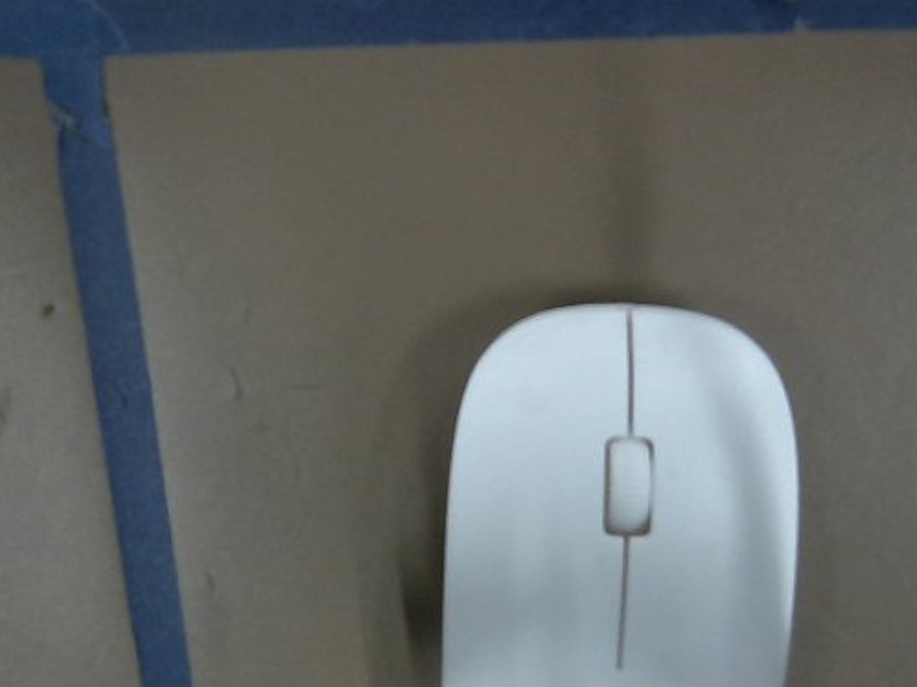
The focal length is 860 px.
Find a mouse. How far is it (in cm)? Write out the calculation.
Position in the image: (623, 501)
Edges: (444, 578), (794, 578)
Apparent size = 794 − 444 = 350 px
Actual size ≈ 5.6 cm
Distance from the camera = focal length × actual size / apparent size = 860 × 5.6 / 350 = 13.8 cm
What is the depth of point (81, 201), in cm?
14.2
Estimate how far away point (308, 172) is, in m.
0.141
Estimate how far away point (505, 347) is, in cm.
13.3
